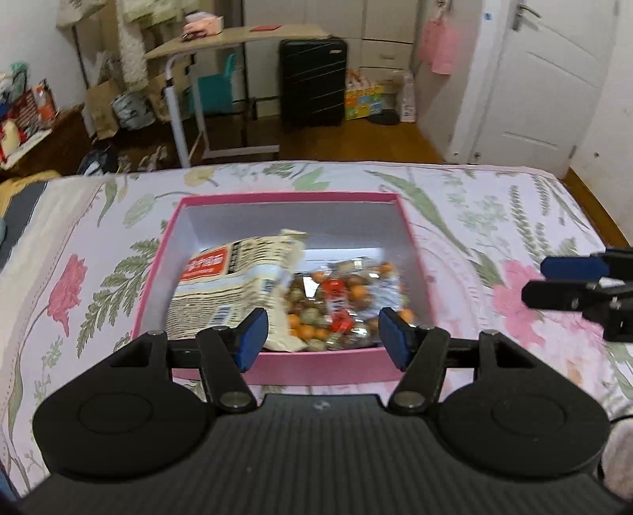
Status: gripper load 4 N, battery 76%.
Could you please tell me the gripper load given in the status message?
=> 4 N
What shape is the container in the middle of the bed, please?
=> Rectangular
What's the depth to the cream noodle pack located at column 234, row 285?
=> 28.1 centimetres
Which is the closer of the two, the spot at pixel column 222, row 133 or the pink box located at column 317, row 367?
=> the pink box located at column 317, row 367
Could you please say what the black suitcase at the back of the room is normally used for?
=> It is normally used for carrying clothes and belongings when travelling.
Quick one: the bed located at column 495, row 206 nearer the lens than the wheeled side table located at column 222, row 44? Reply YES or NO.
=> YES
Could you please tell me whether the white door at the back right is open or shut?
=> The white door appears to be shut.
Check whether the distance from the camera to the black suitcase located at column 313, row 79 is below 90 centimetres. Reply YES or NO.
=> NO
